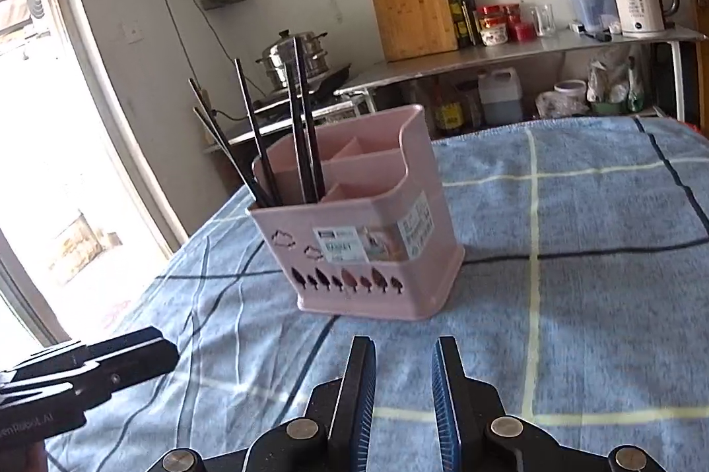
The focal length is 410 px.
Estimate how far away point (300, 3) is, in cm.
151.4
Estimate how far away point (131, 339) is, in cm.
20.4
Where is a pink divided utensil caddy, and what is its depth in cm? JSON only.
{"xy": [375, 250], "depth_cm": 29.2}
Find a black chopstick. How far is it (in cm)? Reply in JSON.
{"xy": [257, 138], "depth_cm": 33.8}
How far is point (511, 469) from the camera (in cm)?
6.8
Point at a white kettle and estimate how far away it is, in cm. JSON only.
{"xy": [642, 16], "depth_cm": 85.8}
